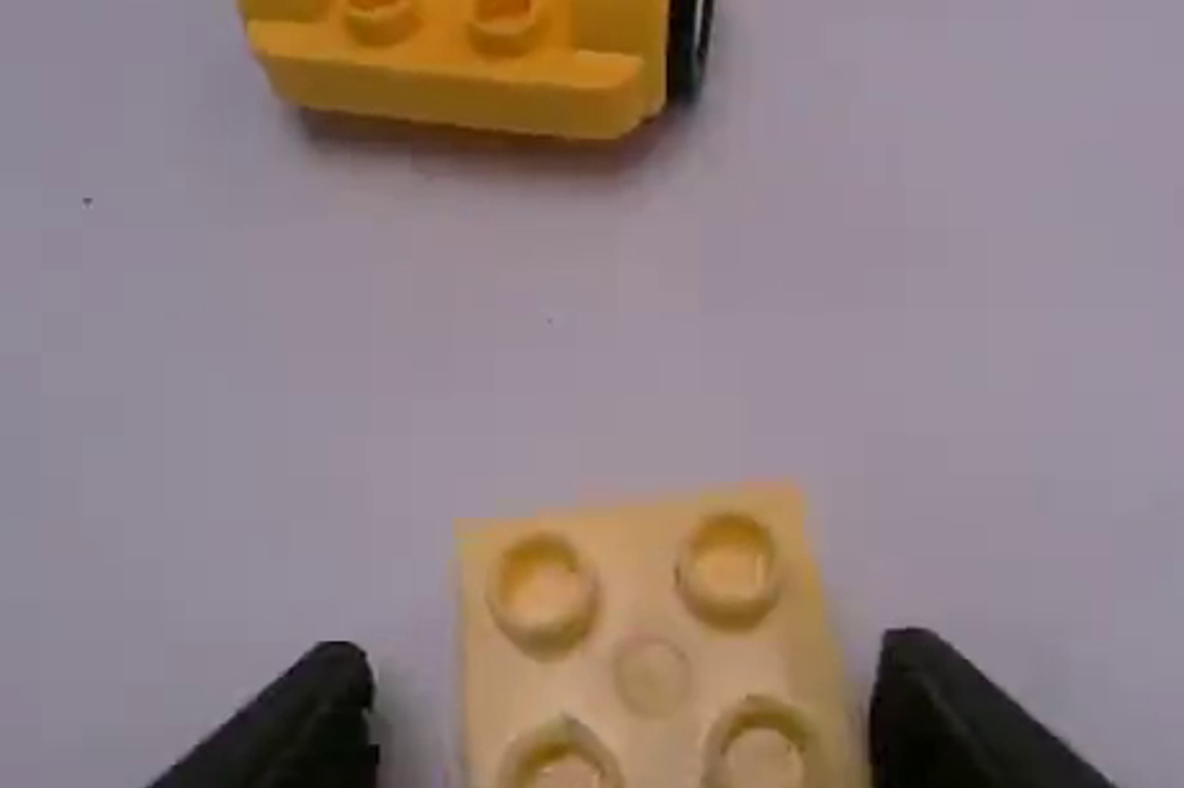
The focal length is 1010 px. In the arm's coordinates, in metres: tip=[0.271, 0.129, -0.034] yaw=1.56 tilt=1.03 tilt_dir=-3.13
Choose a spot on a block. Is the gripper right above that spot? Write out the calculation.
Block: pixel (657, 727)
Going straight down, the gripper lands at: (628, 693)
Offset right in the picture ≈ 0.002 m
Offset up in the picture ≈ -0.005 m
Picture right, in the arm's axes = (cos(yaw), sin(yaw)) = (cos(1.56), sin(1.56)) = (0.011, 1.000)
Picture up, in the arm's axes = (-sin(yaw), cos(yaw)) = (-1.000, 0.011)
Move = offset right × picture right + offset up × picture up = 0.002 × (0.011, 1.000) + (-0.005) × (-1.000, 0.011) = (0.005, 0.002) m
Target = tip + move = (0.271, 0.129) + (0.005, 0.002) = (0.276, 0.131) m
Distance to move = √(0.005² + 0.002²) = 0.005 m
Lined up (within 0.02 m)? 0.005 < 0.02, so yes
